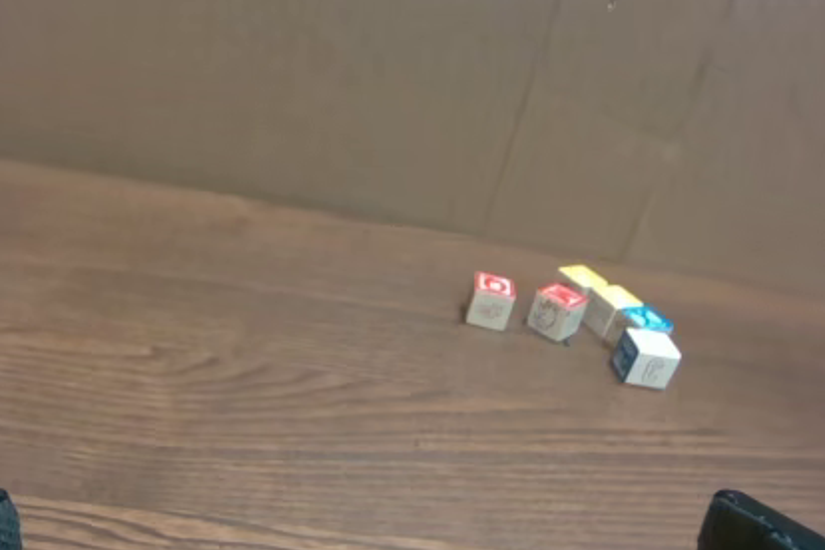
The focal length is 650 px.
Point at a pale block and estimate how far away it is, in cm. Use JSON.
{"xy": [646, 355], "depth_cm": 44.0}
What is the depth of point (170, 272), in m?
0.470
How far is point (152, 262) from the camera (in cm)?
48.0
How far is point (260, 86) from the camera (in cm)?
56.8
